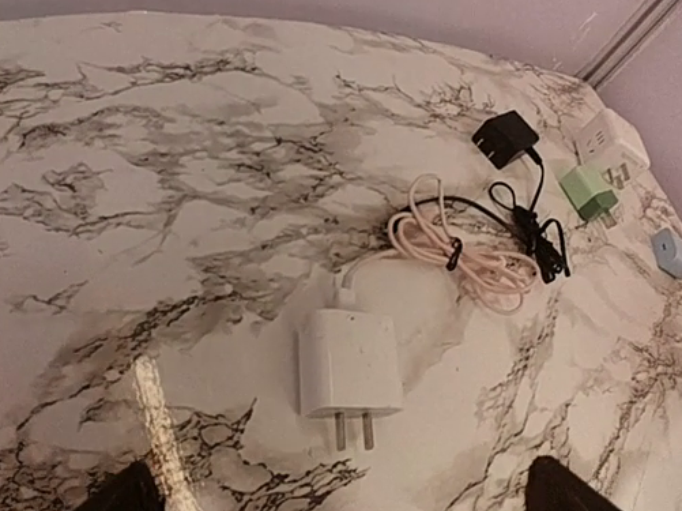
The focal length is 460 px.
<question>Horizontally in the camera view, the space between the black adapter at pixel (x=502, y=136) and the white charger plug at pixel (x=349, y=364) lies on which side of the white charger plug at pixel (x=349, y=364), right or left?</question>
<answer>right</answer>
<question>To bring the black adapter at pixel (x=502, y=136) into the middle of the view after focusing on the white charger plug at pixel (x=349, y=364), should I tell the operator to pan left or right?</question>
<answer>right</answer>
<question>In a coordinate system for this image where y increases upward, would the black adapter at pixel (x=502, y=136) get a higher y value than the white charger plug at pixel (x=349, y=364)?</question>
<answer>yes</answer>
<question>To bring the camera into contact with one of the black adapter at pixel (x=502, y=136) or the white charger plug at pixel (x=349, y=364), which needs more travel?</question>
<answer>the black adapter</answer>
